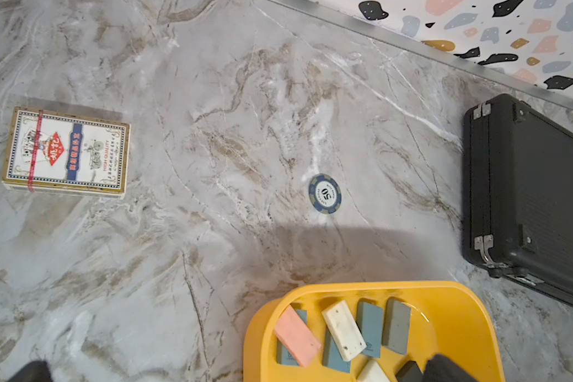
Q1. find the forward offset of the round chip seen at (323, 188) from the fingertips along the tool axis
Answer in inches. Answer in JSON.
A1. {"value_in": 11.1}

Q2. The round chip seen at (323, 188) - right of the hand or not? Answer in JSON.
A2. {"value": true}

